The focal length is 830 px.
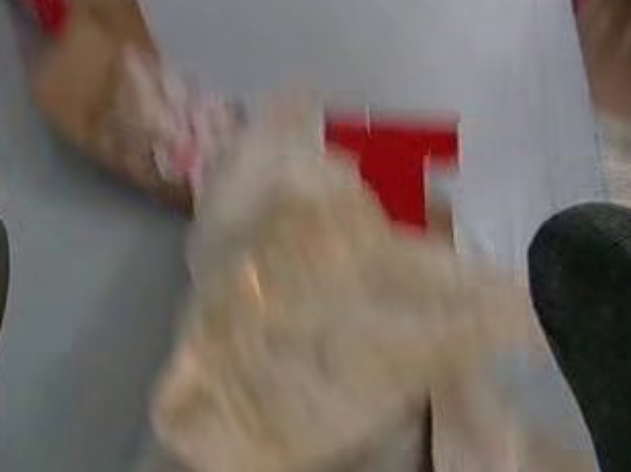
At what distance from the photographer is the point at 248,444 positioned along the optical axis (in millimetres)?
217

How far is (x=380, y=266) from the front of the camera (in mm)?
257

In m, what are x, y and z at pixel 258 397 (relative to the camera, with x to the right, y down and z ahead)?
(-0.016, 0.043, 0.227)

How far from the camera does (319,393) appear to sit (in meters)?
0.230

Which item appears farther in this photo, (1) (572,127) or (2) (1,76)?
(1) (572,127)

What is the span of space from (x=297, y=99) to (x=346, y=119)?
0.149 feet

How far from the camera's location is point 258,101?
1.282ft

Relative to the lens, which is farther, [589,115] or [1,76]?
[589,115]

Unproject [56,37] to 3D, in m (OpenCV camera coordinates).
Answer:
(-0.114, -0.087, 0.349)

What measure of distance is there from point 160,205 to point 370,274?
3.45 inches

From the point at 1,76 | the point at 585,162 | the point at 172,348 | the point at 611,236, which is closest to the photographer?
the point at 611,236

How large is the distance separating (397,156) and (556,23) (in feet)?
1.189

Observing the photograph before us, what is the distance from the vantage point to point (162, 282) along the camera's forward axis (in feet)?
0.874

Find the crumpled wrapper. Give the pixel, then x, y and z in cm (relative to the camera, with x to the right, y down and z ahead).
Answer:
[295, 313], at (-0.7, 2.3, 24.9)

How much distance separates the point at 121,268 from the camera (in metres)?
0.265

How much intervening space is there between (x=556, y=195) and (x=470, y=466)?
0.219 m

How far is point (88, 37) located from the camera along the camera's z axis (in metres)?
0.323

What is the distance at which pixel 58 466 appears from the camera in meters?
0.200
